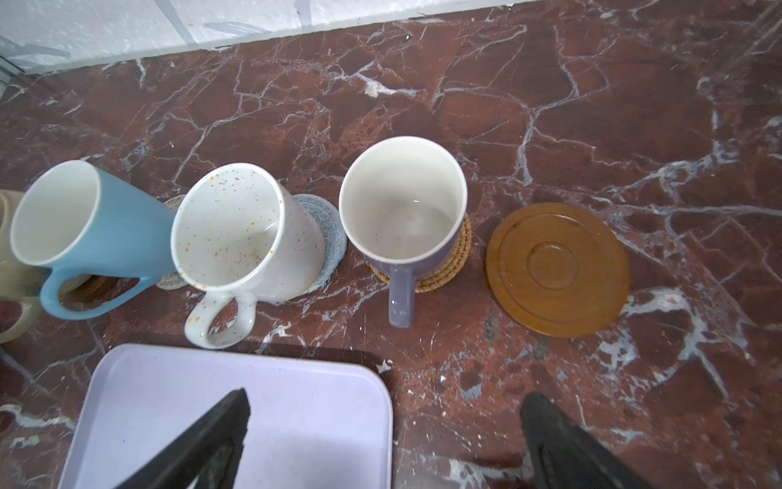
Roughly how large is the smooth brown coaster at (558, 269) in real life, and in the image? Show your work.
Physical size ≈ 10.8 cm
Edges: (558, 203), (558, 336)
Apparent size = 336 - 203 = 133 px
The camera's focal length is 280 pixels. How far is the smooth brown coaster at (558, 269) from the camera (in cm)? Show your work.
Depth = focal length * physical size / apparent size = 280 * 10.8 / 133 = 22.7 cm
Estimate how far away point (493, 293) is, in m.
0.246
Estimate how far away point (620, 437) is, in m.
0.203
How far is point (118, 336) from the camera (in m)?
0.306
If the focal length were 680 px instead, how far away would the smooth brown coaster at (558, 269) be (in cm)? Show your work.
Depth = focal length * physical size / apparent size = 680 * 10.8 / 133 = 55.2 cm
